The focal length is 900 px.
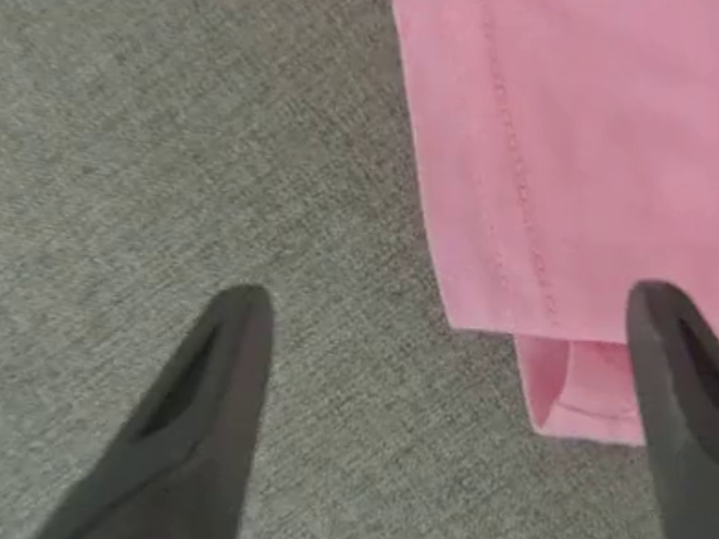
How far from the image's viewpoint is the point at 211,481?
0.276 feet

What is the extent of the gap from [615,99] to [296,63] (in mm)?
62

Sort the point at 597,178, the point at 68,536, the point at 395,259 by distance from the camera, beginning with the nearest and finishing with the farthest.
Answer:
the point at 68,536
the point at 597,178
the point at 395,259

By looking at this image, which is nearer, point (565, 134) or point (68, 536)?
point (68, 536)

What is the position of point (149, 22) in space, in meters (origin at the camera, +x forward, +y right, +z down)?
(0.178, -0.041, -0.048)

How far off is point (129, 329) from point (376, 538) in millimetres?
62

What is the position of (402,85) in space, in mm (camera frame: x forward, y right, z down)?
(167, 8, -34)

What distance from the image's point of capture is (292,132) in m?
0.173

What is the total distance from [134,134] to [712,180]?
4.28 inches

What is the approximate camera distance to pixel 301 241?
17.4 cm

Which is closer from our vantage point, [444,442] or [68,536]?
[68,536]

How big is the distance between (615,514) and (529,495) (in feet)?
0.052

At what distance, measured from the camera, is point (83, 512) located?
0.251 ft

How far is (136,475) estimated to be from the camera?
79 mm

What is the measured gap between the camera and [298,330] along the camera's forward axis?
17.5 centimetres

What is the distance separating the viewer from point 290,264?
0.174 m

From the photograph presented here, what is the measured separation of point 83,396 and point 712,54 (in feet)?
0.440

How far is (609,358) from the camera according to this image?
0.503 feet

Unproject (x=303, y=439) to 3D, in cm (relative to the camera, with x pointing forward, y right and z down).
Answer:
(17.7, -1.0, 3.2)

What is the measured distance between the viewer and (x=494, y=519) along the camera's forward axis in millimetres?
170

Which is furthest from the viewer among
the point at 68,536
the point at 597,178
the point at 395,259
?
the point at 395,259

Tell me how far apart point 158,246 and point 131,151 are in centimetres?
1.9

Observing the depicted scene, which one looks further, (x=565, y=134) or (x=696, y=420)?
(x=565, y=134)
